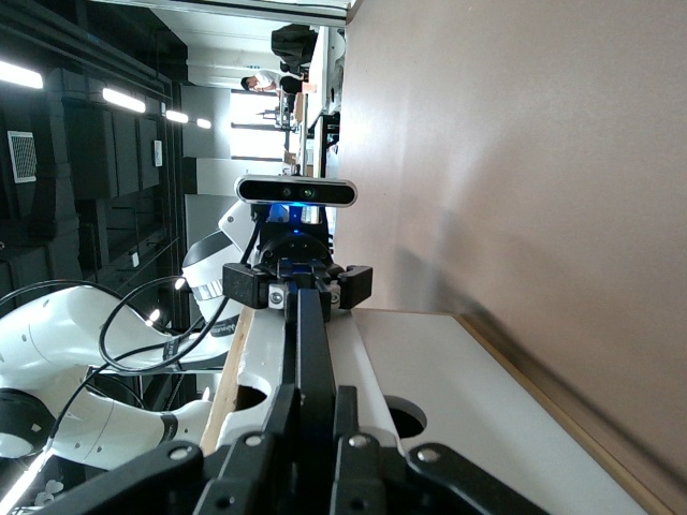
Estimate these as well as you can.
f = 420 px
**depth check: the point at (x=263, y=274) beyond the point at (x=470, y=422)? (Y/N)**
Y

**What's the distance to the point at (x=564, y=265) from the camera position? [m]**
0.257 metres

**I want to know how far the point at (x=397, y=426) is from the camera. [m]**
0.223 metres

